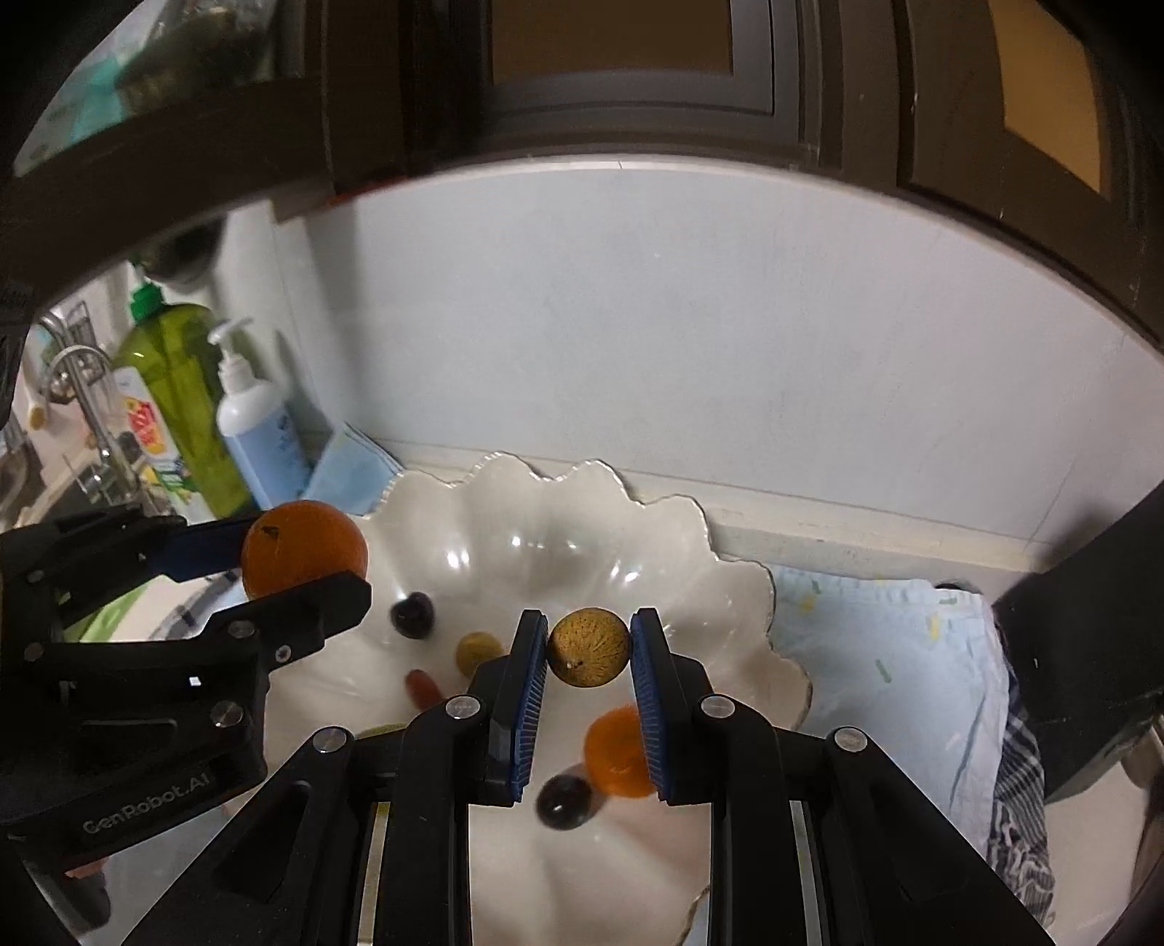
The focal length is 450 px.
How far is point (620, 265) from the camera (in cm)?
20.3
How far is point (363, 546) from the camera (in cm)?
13.2
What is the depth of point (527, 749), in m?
0.08
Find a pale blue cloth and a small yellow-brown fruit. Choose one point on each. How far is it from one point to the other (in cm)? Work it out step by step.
Pale blue cloth: pixel (895, 656), depth ≈ 21.8 cm
Small yellow-brown fruit: pixel (588, 646), depth ≈ 10.9 cm
Difference in the image plane ≈ 19.9 cm
Depth difference = 21.8 - 10.9 = 10.9 cm
Straight-line distance = sqrt(difference in the image plane^2 + depth difference^2) = sqrt(19.9^2 + 10.9^2) = 22.7 cm
